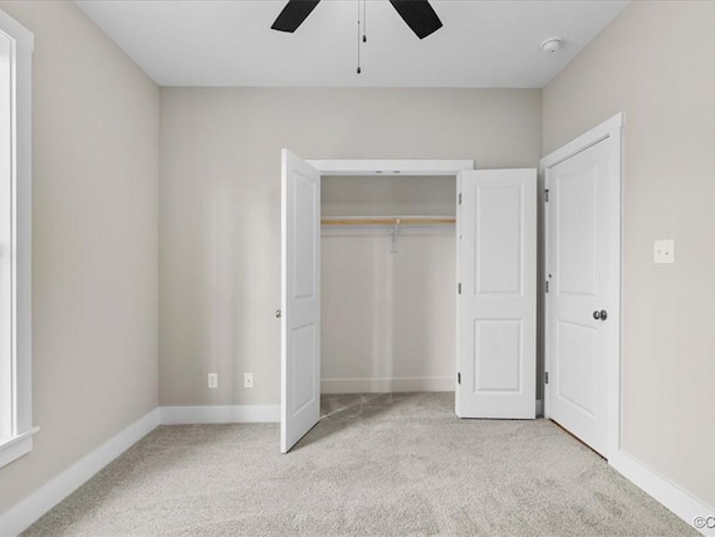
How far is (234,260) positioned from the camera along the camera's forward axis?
3438 mm

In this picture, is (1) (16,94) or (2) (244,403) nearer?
(1) (16,94)

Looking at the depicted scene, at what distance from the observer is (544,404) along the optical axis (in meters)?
3.38

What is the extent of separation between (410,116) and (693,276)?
2.25m

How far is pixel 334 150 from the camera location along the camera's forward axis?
3.46 metres

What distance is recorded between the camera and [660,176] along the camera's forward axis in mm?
2148

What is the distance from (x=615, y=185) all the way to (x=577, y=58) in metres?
1.03

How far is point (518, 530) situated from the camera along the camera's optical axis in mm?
1917

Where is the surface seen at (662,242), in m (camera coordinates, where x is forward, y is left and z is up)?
(2.12, -1.51, 0.13)

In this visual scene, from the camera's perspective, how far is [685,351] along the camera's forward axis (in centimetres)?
197

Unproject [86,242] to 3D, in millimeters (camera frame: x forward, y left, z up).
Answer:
(2476, 1508, 147)

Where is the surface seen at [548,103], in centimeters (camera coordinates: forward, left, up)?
(334, -148, 127)

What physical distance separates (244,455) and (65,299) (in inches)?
53.6

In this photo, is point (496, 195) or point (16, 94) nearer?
point (16, 94)

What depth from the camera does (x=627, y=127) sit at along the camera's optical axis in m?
2.39

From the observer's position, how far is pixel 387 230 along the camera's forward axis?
4154mm

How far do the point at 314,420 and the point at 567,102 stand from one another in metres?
2.93

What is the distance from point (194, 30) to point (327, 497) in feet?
8.99

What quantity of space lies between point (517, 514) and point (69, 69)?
3.17m

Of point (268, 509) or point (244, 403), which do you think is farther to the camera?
point (244, 403)

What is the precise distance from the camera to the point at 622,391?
96.2 inches

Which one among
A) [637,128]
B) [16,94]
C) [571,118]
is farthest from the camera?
[571,118]

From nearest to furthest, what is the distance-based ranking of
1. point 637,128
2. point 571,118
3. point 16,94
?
point 16,94, point 637,128, point 571,118
